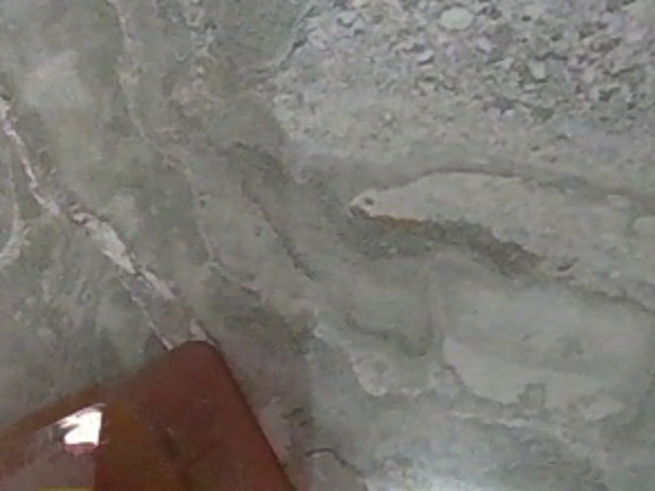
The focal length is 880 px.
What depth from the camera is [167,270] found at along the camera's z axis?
114 mm

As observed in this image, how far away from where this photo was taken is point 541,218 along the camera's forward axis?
0.097 m

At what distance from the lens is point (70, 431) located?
0.096 meters

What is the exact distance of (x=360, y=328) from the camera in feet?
0.350

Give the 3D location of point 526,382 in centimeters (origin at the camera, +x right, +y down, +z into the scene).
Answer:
(2.3, 1.6, 10.1)

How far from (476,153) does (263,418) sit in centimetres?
4.4

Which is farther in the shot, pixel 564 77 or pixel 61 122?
pixel 61 122

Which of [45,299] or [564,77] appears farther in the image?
[45,299]

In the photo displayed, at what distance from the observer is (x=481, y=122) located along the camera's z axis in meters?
0.096

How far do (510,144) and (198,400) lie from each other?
0.149 feet

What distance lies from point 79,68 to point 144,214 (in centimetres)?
2.0

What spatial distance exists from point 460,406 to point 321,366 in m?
0.018

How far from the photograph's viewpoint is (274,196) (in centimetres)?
10.7

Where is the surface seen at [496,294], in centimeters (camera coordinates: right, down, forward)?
(1.9, 0.6, 10.0)

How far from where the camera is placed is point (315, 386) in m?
0.110

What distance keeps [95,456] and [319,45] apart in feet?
0.168

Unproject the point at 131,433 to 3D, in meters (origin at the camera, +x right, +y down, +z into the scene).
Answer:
(-0.020, 0.019, 0.093)

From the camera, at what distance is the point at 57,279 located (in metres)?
0.120

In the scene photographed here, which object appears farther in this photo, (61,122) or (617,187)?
(61,122)

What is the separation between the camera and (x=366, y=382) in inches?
4.25

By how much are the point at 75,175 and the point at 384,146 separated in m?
0.042
